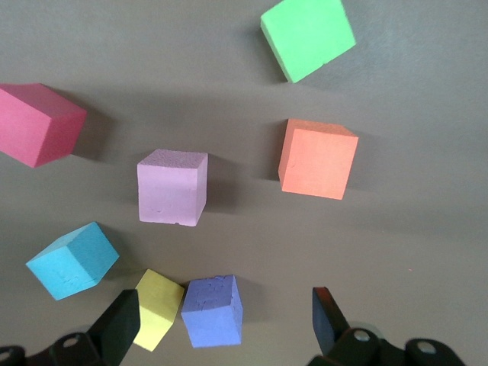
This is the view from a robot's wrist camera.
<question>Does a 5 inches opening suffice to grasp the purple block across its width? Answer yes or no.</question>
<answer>yes</answer>
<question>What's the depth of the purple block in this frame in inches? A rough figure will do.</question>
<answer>Maybe 14 inches.</answer>
